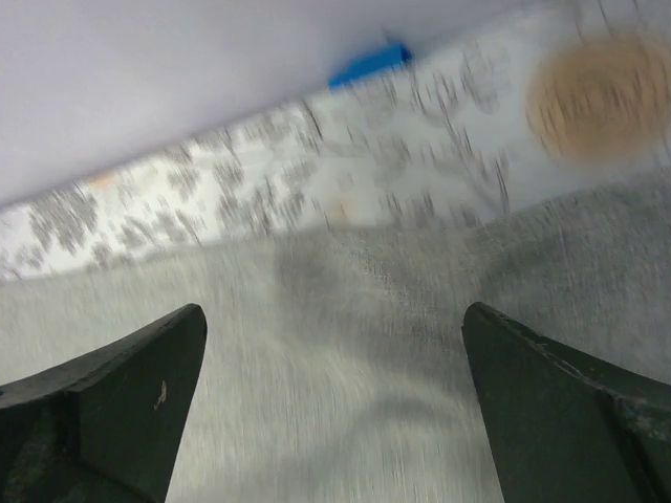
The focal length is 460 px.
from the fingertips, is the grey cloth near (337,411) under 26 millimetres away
no
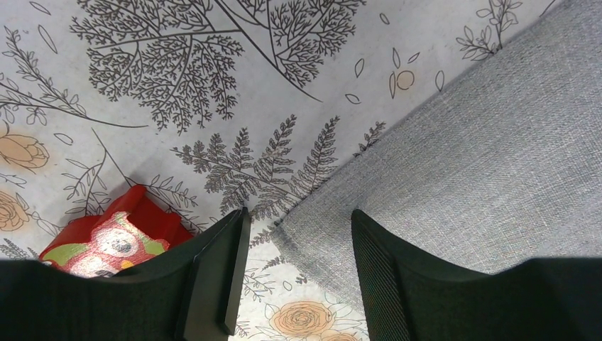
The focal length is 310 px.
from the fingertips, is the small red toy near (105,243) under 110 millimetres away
yes
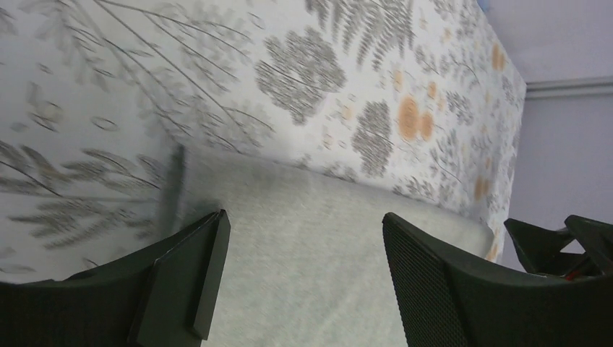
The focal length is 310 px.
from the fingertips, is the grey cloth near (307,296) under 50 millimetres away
no
